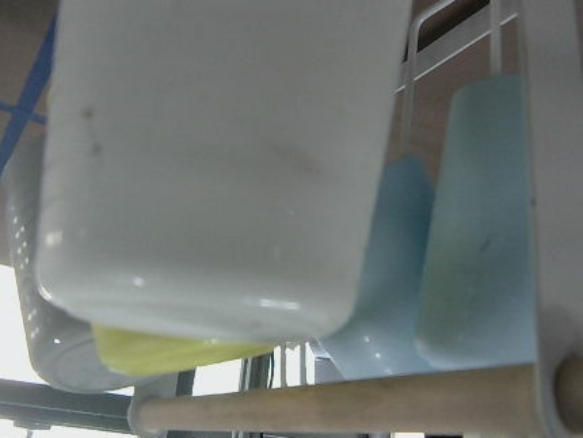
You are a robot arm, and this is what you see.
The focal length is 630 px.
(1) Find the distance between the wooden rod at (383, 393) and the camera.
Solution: 15.4 centimeters
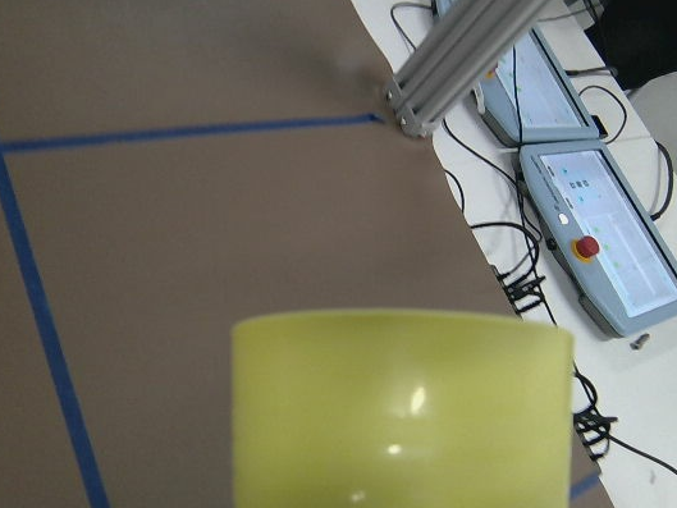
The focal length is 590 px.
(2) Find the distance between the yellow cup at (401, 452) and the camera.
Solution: 11.0 centimeters
